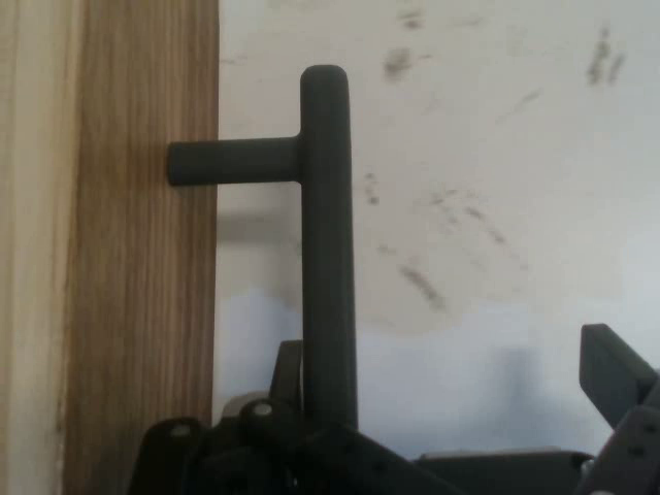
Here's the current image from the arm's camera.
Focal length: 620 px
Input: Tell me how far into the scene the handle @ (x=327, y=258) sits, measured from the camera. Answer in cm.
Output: 15.6
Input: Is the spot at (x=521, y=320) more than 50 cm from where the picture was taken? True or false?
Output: False
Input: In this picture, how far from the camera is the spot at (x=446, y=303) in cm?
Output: 23.8
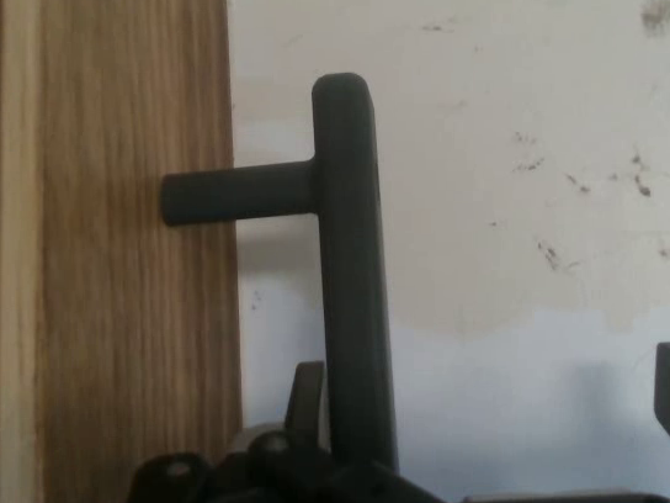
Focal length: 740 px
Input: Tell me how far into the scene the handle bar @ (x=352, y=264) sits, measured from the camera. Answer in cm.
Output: 17.5
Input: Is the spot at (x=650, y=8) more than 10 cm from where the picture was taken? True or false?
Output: True
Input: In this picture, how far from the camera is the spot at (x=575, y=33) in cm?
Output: 24.1
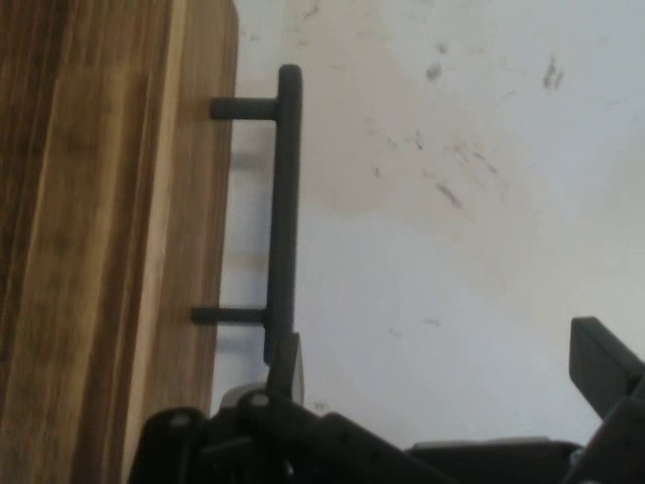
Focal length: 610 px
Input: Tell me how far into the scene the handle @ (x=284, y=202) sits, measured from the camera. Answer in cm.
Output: 35.0
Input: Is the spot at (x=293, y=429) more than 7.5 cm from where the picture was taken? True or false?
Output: True
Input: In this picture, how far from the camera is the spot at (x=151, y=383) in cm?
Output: 28.0
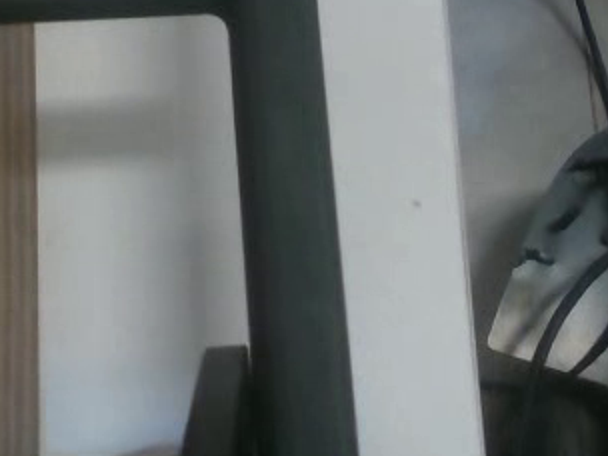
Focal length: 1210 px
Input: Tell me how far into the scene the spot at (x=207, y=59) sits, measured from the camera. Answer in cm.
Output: 26.9
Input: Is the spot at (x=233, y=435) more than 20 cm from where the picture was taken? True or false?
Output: False
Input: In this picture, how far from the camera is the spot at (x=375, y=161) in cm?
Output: 26.1
